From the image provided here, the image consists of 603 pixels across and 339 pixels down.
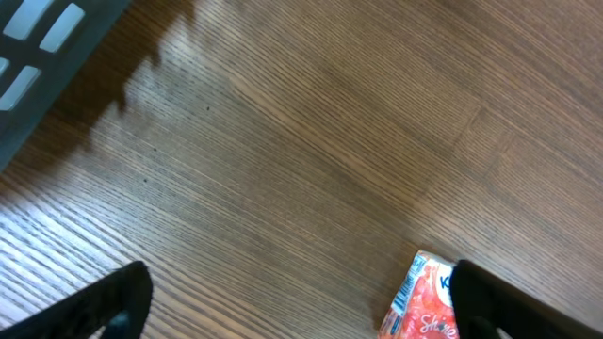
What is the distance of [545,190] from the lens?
0.799 feet

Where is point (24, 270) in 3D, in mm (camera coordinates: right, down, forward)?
(-187, 68, 203)

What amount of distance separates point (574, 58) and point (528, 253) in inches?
6.27

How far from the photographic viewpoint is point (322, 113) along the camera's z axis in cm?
21.9

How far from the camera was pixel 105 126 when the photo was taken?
20.3cm

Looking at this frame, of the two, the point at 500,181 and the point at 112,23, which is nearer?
the point at 112,23

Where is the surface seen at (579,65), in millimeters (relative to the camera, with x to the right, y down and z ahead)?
(220, -83, 241)

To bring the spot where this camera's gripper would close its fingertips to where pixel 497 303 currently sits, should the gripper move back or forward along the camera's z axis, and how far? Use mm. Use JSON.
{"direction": "back", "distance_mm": 22}

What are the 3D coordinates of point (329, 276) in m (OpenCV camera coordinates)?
(0.020, 0.079, 0.227)

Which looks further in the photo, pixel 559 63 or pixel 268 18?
pixel 559 63

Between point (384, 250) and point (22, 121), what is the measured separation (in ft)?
0.810

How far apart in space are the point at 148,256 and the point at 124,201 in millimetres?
41

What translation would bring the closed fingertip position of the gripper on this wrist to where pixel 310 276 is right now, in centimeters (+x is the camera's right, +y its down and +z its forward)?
(0.7, 4.5, 13.0)

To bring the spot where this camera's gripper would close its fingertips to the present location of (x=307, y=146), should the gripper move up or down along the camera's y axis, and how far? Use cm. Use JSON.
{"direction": "up", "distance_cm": 5.1}

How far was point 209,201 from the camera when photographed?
0.213 meters

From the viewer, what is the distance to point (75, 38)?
162 mm

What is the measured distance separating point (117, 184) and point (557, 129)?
333 millimetres

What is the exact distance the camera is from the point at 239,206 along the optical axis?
0.709ft

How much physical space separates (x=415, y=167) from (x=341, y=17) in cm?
12.1

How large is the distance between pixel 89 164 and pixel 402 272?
23.6 cm

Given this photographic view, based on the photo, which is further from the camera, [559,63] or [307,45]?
[559,63]

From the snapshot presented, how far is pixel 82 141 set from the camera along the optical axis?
7.94 inches

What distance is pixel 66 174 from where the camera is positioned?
202 millimetres

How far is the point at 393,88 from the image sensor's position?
22.4 centimetres

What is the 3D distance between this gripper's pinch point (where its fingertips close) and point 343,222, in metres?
0.134
